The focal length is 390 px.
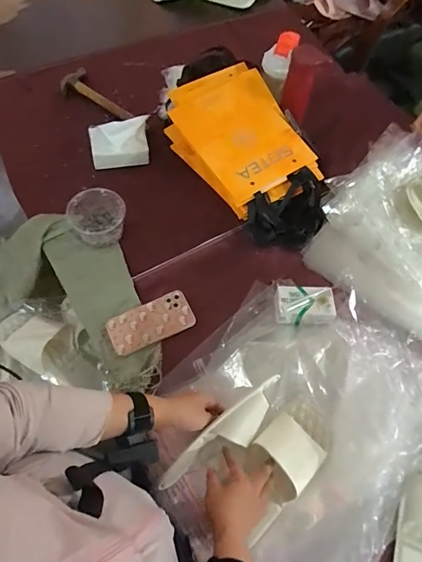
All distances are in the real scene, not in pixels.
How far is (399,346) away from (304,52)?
617mm

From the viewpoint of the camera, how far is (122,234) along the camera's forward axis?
82.8 centimetres

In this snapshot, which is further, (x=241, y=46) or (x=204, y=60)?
(x=241, y=46)

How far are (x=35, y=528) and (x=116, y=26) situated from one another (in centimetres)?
134.1

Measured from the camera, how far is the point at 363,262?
0.802m

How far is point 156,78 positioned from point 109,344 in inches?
31.57

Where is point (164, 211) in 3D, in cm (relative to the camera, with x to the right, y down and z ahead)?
(-10.4, -15.6, 86.4)

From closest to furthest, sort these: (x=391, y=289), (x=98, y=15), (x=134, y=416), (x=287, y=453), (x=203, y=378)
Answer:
(x=134, y=416)
(x=287, y=453)
(x=203, y=378)
(x=391, y=289)
(x=98, y=15)

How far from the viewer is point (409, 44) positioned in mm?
1646

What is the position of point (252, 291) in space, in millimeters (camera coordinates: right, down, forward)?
(84, 21, 774)

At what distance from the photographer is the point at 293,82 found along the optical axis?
33.88 inches

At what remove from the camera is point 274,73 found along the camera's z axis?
86.4cm

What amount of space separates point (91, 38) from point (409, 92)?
4.845 feet

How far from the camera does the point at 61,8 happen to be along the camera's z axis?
1082mm

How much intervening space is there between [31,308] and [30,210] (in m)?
0.250

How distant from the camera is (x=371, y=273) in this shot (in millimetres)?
797

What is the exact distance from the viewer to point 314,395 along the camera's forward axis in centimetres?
66.6

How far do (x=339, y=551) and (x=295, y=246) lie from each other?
1.741 feet

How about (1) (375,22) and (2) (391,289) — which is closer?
(2) (391,289)

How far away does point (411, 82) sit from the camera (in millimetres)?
1802

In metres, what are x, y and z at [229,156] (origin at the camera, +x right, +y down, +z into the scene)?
(0.037, -0.246, 0.767)

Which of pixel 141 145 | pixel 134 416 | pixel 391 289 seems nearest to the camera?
pixel 134 416

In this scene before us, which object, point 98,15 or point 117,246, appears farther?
point 98,15
